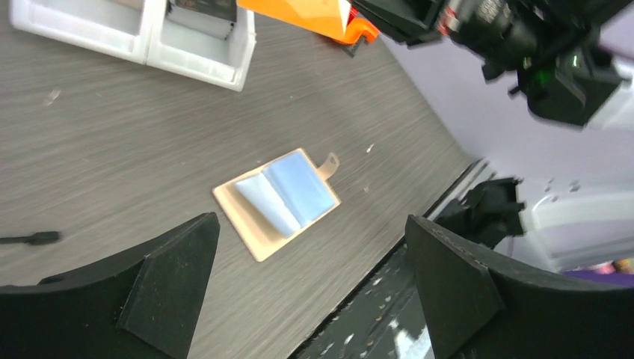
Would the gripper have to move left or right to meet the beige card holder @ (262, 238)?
left
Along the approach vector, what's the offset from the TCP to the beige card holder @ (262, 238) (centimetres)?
11.6
